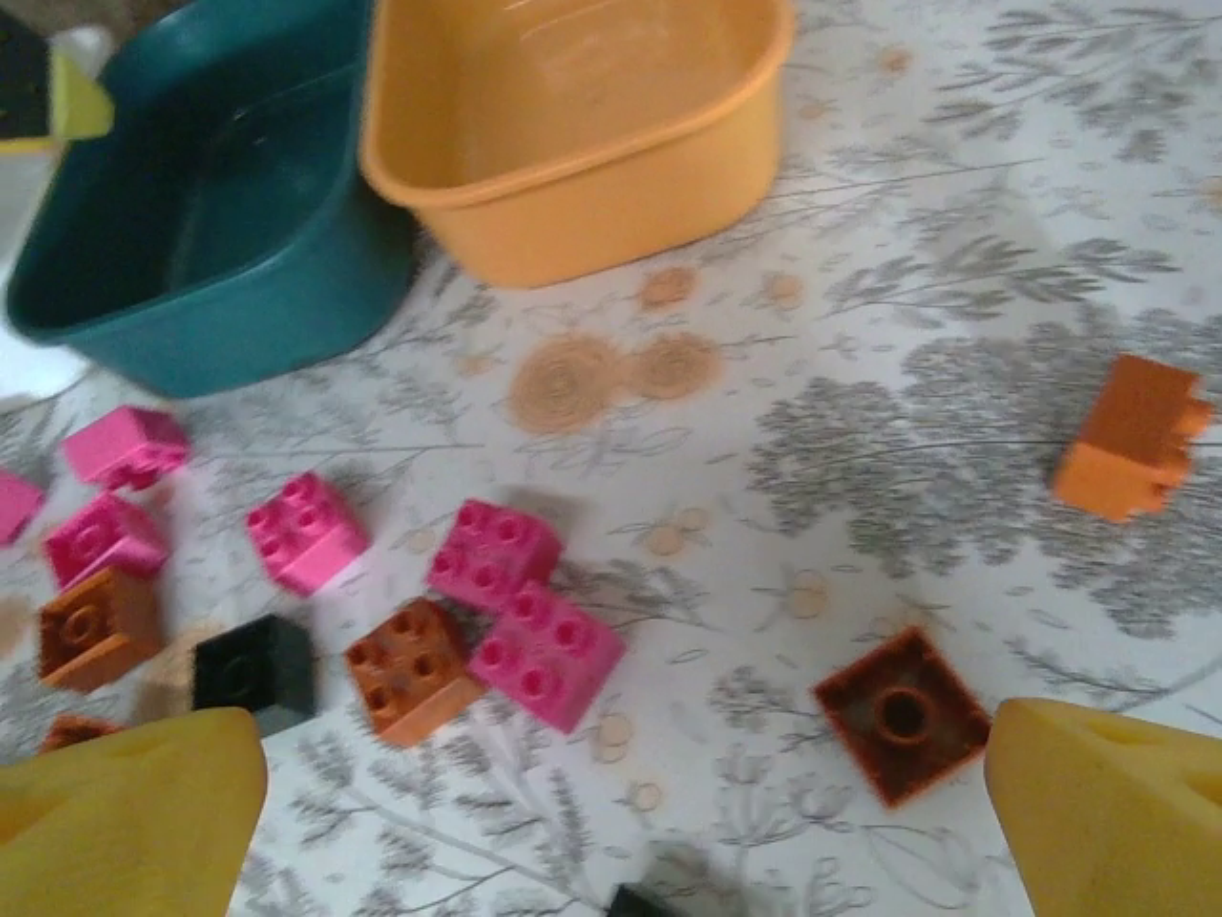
[request] After turning the image 90 degrees counterclockwise, is the black block at [256, 667] below or above the orange lego at [1127, 459]? Format: JSON
[reply] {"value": "below"}
[request] In the camera's view, which way would the small orange-brown plastic lego brick at [409, 673] need to slide to line up with the orange lego at [1127, 459]: left or right? Format: JSON
[reply] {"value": "right"}
[request] Suppose a haze effect is added that grows stronger toward the top of the picture; which of the small orange-brown plastic lego brick at [409, 673] or the orange lego at [1127, 459] looks hazier? Format: JSON
[reply] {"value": "the orange lego"}
